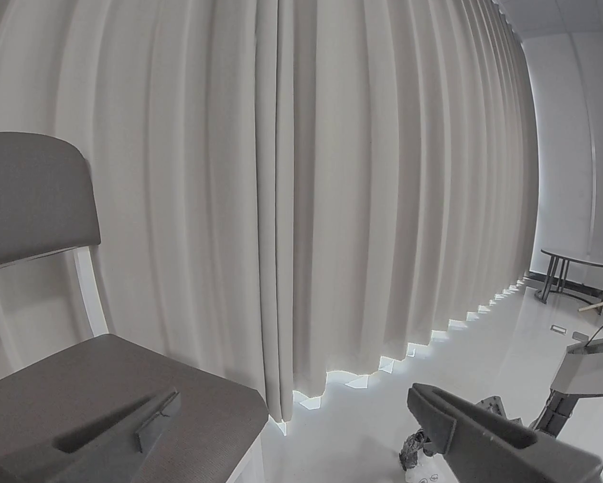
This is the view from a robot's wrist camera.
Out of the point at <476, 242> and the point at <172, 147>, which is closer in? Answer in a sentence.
It's the point at <172, 147>.
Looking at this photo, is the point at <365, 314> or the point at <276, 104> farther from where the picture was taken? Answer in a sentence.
I think the point at <365, 314>.
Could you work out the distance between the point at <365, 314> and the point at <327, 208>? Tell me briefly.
Straight line: 0.405m.
